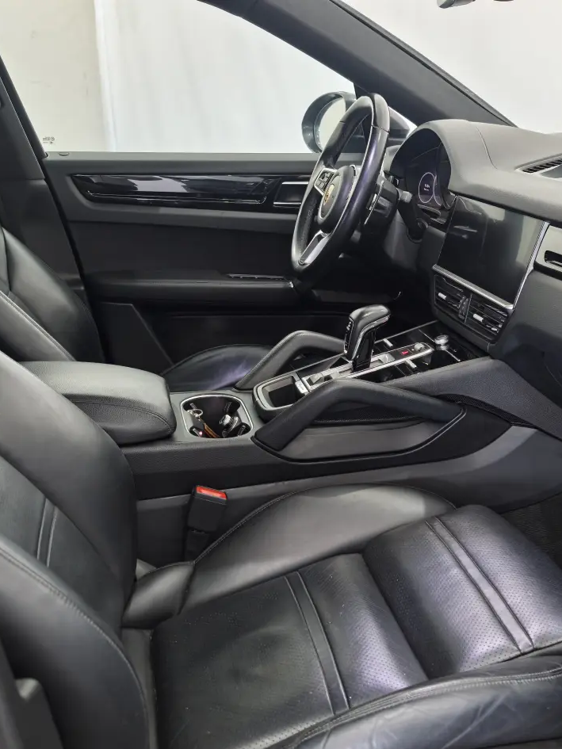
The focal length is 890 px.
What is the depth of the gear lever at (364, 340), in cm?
147.5
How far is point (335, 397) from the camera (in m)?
1.325
